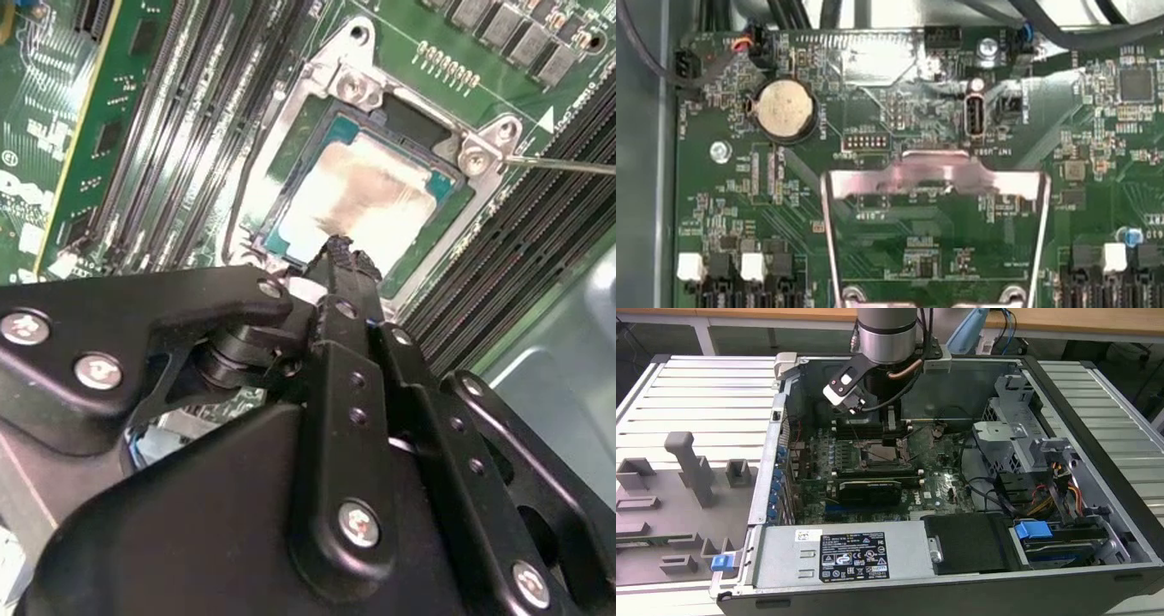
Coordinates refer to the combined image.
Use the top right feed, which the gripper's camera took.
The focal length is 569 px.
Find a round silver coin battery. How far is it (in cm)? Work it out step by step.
Position in the image: (785, 113)
Endpoints: (764, 88), (809, 133)
Size in the image = √((809 − 764)² + (133 − 88)²) = 64 px
Real size ≈ 2.2 cm
Distance = focal length × real size ÷ size in the image = 569 × 2.2 ÷ 64 = 19.6 cm
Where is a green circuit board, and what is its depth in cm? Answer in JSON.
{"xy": [1149, 146], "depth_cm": 19.6}
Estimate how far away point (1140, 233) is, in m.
0.187
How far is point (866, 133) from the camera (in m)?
0.199
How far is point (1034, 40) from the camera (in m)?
0.200
